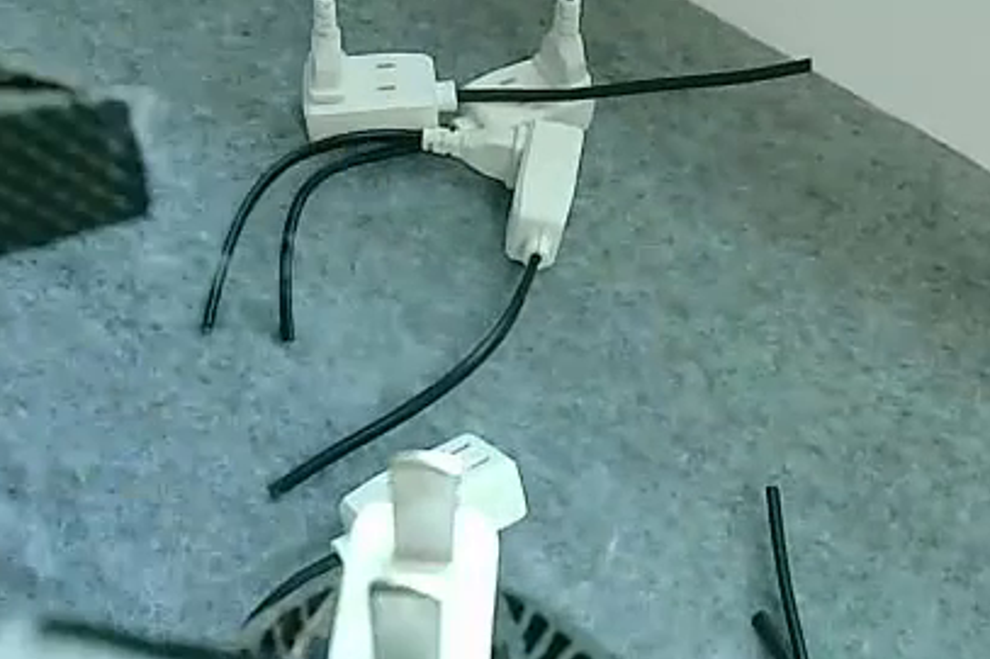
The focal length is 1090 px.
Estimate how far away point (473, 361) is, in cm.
35.5
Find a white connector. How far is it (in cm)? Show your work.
Location: (353, 93)
Opposite edges: (304, 67), (425, 55)
Span in the image = √((425 - 304)² + (67 - 55)²) = 122 px
Actual span ≈ 4.7 cm
Depth = focal length × actual span / span in the image = 1090 × 4.7 / 122 = 42.0 cm
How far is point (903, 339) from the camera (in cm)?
41.2
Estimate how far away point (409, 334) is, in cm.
37.3
